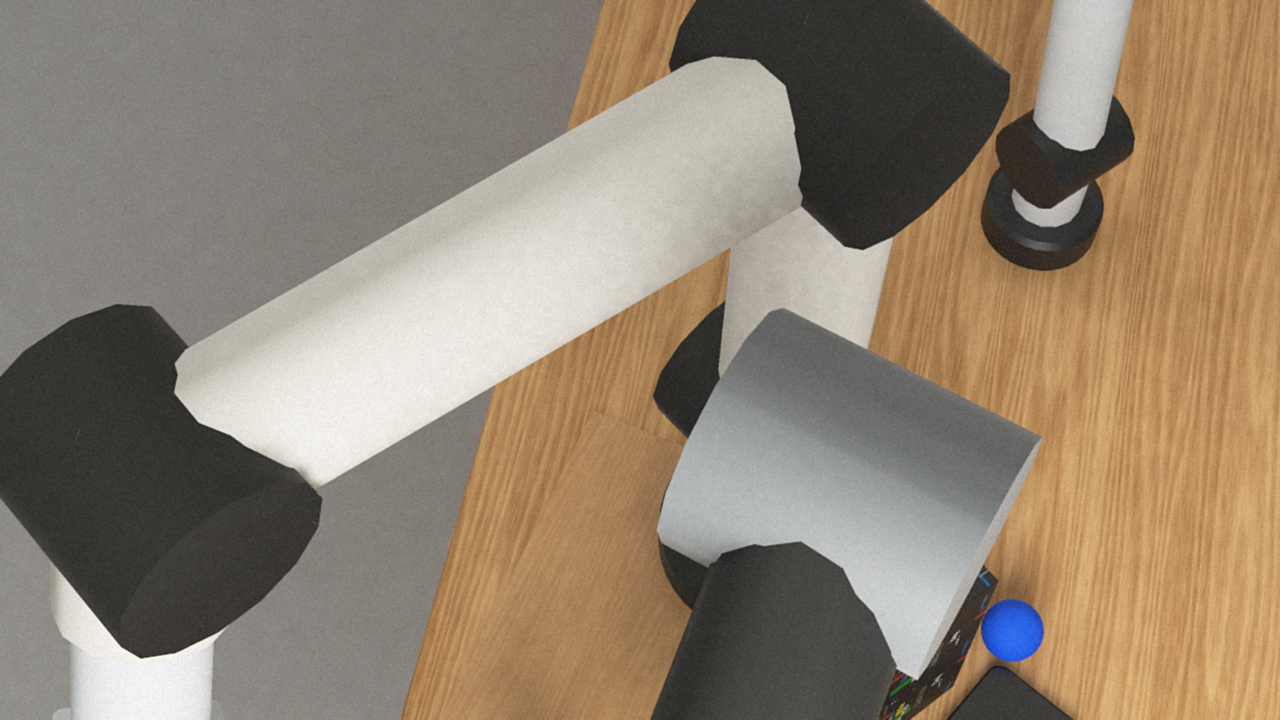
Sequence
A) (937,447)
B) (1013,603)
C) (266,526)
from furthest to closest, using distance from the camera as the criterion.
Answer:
(1013,603), (266,526), (937,447)

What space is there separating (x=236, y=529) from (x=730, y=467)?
245mm

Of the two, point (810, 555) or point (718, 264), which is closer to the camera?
point (810, 555)

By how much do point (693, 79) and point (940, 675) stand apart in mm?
523

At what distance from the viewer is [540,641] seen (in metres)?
1.39

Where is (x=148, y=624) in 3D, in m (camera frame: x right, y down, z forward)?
(-0.205, 0.110, 0.895)

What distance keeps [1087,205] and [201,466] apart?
0.82m

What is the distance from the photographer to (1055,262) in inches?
59.65

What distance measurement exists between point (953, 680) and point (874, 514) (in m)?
0.65

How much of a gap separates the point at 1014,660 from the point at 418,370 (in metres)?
0.60

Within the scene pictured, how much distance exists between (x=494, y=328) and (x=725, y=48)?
0.16 meters

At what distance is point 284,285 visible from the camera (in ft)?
8.07

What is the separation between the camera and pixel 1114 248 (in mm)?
1539

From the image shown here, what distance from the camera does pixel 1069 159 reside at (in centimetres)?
142.3

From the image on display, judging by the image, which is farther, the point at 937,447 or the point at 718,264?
the point at 718,264

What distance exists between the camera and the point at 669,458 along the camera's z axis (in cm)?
145.0

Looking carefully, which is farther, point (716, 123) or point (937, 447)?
point (716, 123)

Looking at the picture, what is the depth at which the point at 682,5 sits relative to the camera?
5.365 ft

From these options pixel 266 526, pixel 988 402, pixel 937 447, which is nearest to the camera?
pixel 937 447

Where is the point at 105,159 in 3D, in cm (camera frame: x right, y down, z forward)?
(-63.1, -23.7, 253.6)

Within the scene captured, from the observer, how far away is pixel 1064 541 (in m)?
1.43

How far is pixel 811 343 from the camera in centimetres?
77.0

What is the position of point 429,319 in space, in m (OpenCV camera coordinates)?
(-0.089, -0.017, 0.904)
